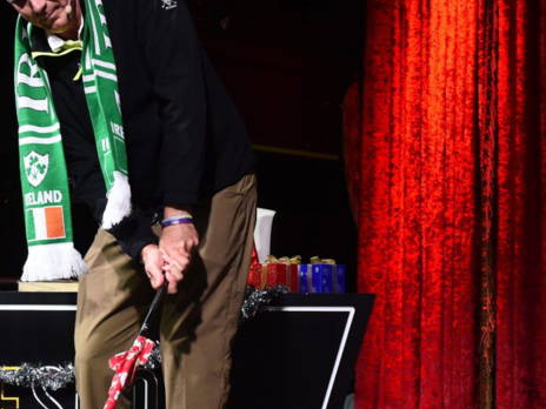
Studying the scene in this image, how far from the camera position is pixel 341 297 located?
2.89 m

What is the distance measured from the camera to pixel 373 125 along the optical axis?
5118mm

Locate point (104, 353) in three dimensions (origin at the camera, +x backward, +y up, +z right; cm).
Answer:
(-227, -31, -36)

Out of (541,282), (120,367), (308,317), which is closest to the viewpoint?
(120,367)

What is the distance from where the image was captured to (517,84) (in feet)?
15.0

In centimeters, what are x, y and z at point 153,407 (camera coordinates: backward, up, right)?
(-277, -52, -31)

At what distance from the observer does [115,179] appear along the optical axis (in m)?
2.10

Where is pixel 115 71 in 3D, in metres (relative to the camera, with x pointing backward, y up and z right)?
(-2.13, 0.26, -0.31)

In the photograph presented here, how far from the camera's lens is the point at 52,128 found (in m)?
2.29

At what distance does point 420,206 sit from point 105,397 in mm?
2842

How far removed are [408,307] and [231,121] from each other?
281 centimetres

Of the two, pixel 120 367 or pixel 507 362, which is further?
pixel 507 362

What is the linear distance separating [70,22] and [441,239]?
2917 mm

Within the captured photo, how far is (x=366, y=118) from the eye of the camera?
16.9ft

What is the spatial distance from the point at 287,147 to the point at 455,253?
109 inches

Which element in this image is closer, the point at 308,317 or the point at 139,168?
the point at 139,168

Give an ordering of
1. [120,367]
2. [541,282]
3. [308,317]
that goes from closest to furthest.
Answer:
1. [120,367]
2. [308,317]
3. [541,282]

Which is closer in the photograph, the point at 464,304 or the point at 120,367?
the point at 120,367

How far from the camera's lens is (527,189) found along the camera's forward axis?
4.57 meters

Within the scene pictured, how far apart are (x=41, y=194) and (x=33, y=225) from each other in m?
0.07

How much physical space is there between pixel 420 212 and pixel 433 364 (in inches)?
26.7

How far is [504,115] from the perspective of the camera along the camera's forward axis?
4.62 meters

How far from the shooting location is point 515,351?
452 centimetres
